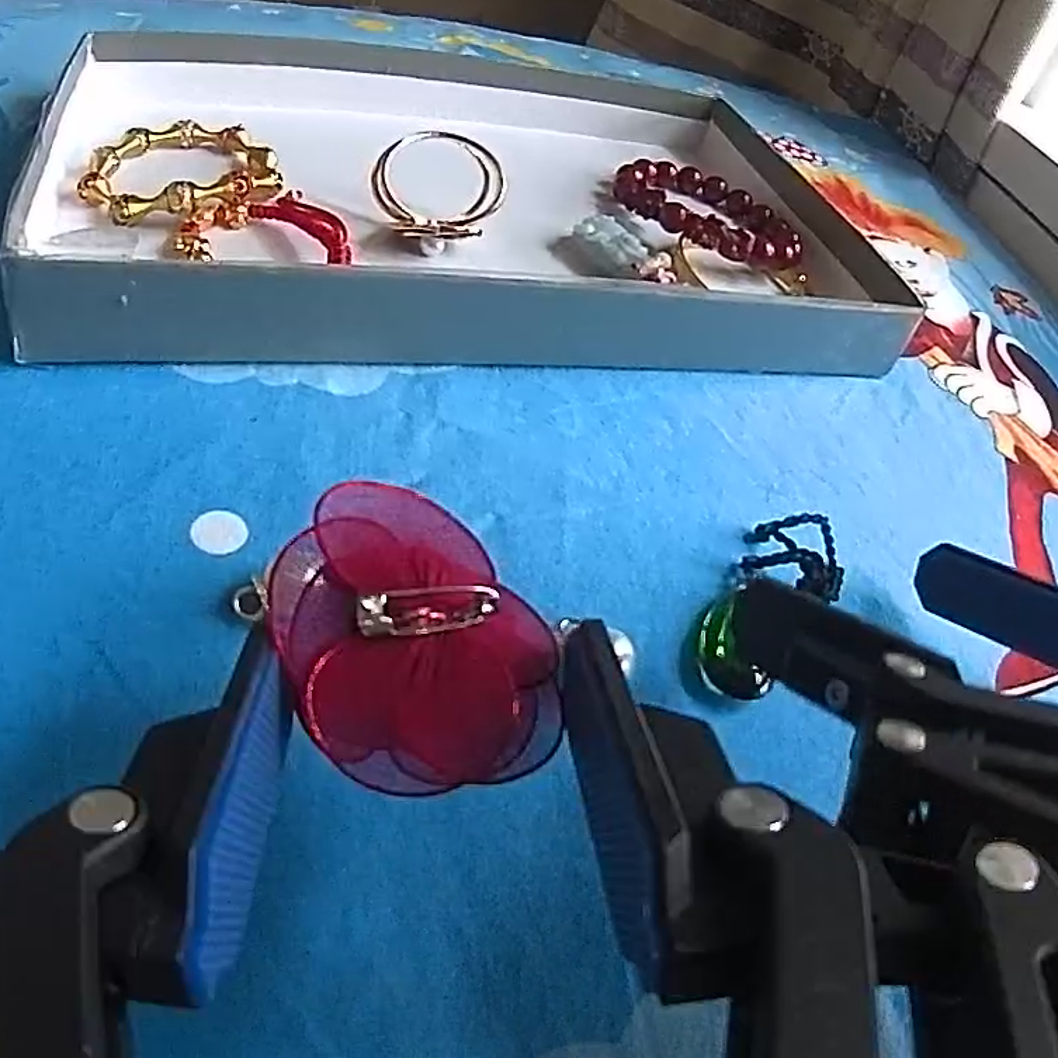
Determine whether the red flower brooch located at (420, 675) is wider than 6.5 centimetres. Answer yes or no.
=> no
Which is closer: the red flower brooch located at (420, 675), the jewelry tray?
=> It looks like the red flower brooch is nearer.
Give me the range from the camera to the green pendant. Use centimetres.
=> Its depth is about 18.2 centimetres.
